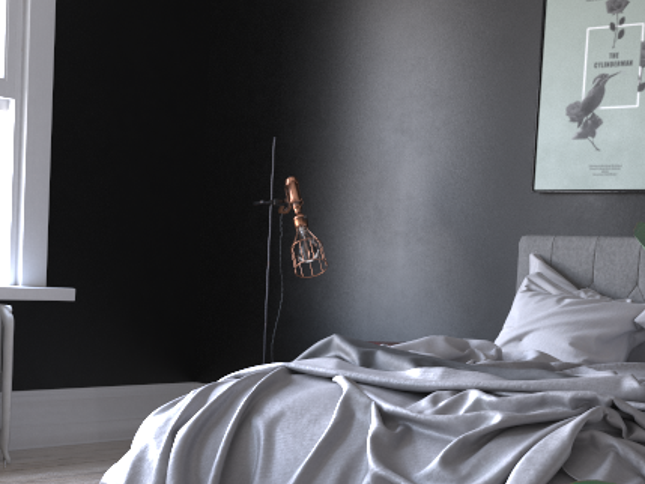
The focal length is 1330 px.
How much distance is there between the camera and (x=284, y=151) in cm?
807

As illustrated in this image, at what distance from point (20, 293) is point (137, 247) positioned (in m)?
1.22

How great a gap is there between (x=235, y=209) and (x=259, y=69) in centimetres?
85

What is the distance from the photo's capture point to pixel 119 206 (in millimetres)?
7879

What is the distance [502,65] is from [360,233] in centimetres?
123

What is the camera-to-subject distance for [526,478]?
151 inches

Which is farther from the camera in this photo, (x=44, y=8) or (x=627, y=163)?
(x=44, y=8)

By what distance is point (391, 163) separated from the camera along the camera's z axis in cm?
760

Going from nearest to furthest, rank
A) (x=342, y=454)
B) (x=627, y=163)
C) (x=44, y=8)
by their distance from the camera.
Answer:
(x=342, y=454)
(x=627, y=163)
(x=44, y=8)

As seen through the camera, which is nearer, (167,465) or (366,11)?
(167,465)

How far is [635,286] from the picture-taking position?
652 cm

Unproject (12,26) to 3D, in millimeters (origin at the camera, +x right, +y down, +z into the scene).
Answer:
(-1634, -1132, 7085)

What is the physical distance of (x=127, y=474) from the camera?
183 inches

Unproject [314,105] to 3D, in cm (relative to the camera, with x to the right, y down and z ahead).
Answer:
(-5, -79, 795)

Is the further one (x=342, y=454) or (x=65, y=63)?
(x=65, y=63)

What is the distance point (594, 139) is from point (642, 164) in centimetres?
29

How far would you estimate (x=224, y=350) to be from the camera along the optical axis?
8.29 meters

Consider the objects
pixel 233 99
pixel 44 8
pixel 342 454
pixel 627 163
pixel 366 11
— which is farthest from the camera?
pixel 233 99

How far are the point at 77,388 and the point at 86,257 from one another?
760mm

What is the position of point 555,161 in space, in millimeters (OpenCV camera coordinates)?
(1172, -397, 6942)

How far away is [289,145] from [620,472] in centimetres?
453

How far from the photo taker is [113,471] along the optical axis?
4.85 m

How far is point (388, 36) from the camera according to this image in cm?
766
